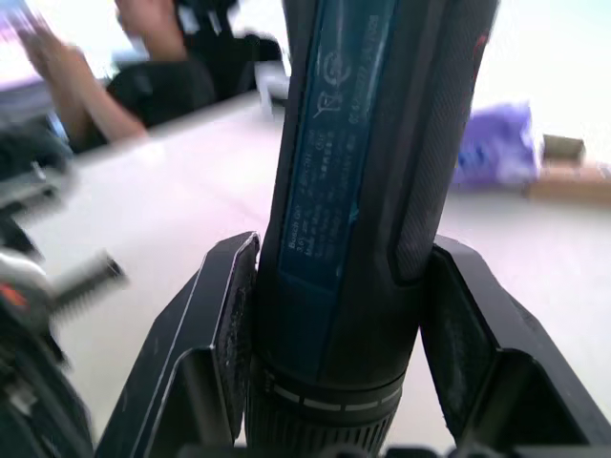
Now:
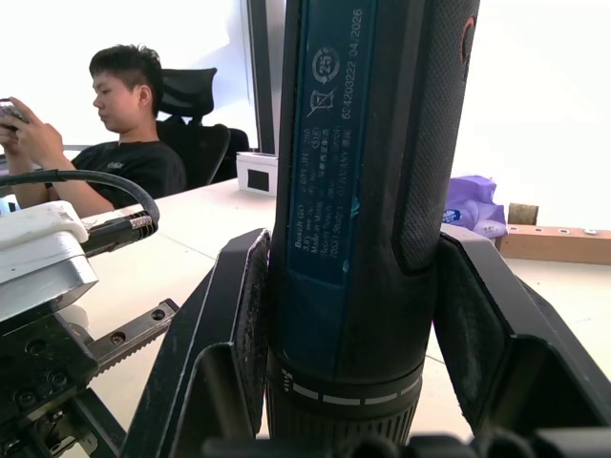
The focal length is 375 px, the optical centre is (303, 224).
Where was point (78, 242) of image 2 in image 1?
out of view
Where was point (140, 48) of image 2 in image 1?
out of view
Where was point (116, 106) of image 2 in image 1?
[139, 23]
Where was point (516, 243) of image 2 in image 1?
[546, 188]
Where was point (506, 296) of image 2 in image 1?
on the gripper
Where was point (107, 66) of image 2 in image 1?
out of view
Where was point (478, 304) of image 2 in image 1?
on the gripper
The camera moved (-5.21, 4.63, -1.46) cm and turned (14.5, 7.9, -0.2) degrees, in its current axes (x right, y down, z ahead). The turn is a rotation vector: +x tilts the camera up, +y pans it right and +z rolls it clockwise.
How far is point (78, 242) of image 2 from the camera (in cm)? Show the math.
Match in image 1: out of view, so can't triangulate
Depth by eye: about 10.7 cm
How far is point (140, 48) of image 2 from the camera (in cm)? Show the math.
Match in image 1: out of view, so can't triangulate
Depth by eye: about 103.0 cm
